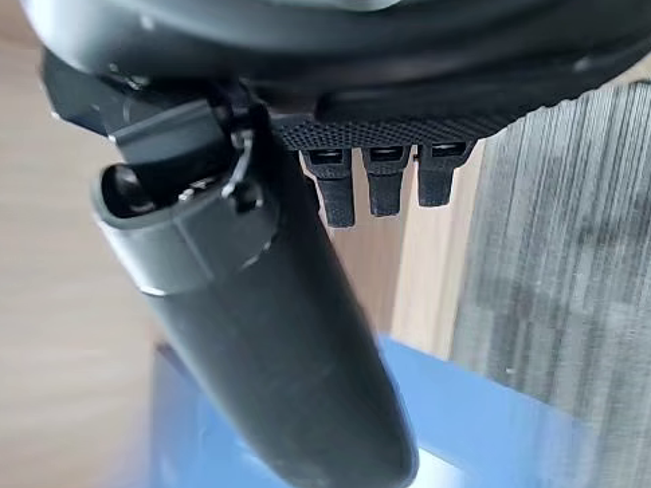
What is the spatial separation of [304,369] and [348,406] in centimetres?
1.4

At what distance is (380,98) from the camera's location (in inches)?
2.44

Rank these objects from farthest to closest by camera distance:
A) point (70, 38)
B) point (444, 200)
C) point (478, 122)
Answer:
point (444, 200), point (478, 122), point (70, 38)

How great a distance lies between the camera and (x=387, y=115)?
6.9 cm

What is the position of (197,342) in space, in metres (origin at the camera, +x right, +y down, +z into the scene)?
(-0.021, 0.017, 0.068)

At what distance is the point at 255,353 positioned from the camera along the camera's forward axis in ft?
0.23

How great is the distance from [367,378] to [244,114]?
2.13 inches

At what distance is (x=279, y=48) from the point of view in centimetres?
5.1

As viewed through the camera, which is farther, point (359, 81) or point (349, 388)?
point (349, 388)

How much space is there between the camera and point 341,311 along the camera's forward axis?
0.07 m

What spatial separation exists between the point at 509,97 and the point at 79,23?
0.06 m

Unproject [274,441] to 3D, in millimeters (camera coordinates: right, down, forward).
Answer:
(-10, 39, 79)

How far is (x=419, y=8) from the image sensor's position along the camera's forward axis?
1.86 inches

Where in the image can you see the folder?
[470, 456]

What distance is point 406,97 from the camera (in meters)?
0.06

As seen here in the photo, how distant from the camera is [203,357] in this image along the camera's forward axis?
0.229ft

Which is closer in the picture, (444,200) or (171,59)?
(171,59)

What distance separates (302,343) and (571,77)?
58mm
